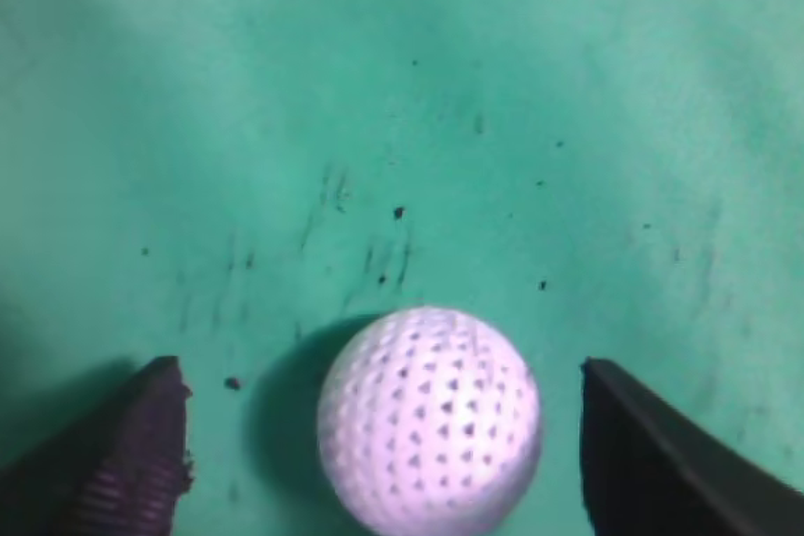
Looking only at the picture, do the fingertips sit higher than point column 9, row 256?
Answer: No.
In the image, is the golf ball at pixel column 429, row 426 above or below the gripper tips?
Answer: Below.
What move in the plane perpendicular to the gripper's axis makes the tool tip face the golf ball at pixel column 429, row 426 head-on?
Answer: Right: 9 mm, down: 9 mm.
